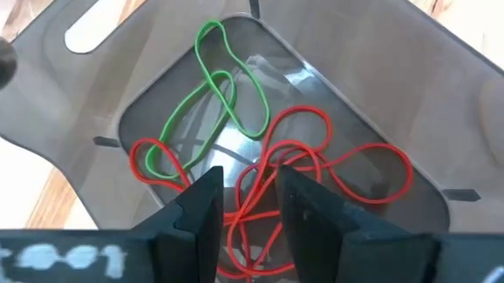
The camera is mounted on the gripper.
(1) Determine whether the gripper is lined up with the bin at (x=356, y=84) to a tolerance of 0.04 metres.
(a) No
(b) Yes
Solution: a
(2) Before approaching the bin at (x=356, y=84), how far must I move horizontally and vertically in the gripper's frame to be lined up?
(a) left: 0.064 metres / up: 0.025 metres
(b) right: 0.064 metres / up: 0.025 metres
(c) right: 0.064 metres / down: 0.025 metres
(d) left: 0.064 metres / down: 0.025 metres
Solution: b
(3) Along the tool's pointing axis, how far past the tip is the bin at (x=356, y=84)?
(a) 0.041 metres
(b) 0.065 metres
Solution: b
